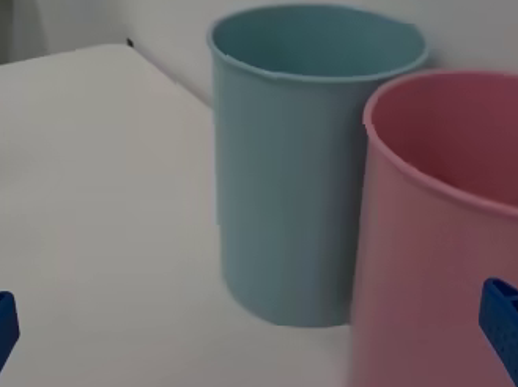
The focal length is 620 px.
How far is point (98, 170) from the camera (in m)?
0.700
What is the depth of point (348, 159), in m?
0.416
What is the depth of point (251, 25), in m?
0.515
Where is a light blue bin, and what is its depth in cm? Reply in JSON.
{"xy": [290, 172], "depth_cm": 42.5}
